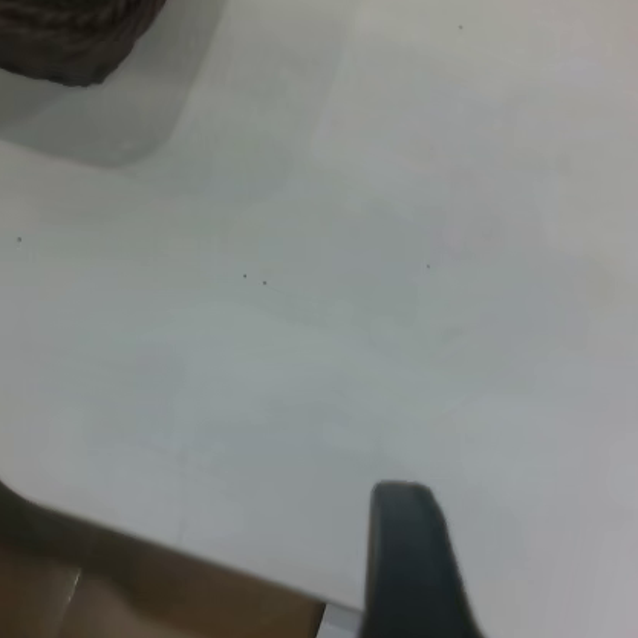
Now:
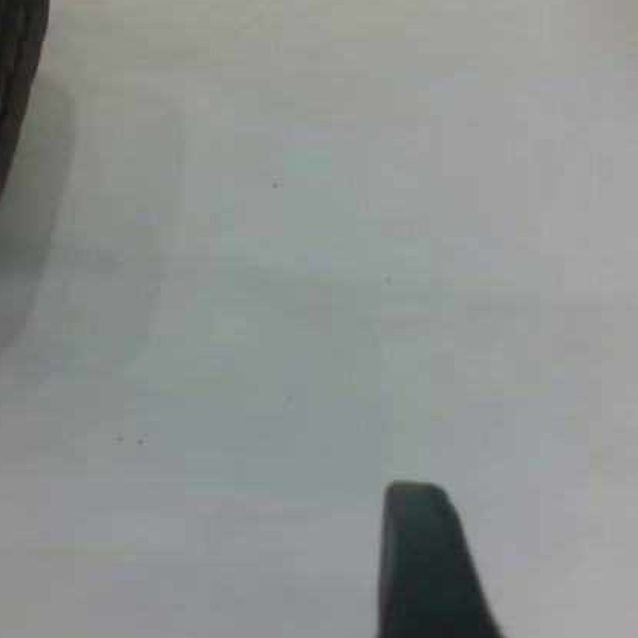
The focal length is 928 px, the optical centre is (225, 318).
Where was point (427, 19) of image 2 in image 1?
out of view
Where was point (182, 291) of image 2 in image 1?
[336, 131]
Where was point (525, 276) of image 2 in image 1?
out of view
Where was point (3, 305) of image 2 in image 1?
[148, 111]
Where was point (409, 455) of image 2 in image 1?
[540, 353]
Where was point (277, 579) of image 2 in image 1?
[375, 448]
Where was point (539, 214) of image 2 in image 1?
out of view
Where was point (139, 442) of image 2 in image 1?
[262, 283]
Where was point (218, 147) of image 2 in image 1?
out of view
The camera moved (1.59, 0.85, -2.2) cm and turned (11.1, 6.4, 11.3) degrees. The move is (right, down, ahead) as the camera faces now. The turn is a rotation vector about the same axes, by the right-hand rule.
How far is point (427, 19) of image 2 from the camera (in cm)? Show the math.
Match in image 1: out of view, so can't triangulate
Estimated depth ≈ 62.3 cm
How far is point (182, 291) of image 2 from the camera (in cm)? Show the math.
Match in image 1: (336, 131)
Lens distortion: small
Without the rotation = (336, 131) rotated by (-11.1, -6.4, -11.3) degrees = (211, 305)
Shift in x = 211 - 182 = 29 px
Pixels from centre = 211 - 225 = -14 px
Depth = (focal length · move right - pixels from centre · move ahead) / shift = (928 · 1.59 - (-14) · (-2.2)) / 29 = (1475.52 - 30.8) / 29 = 1444.72 / 29 = 49.8 cm
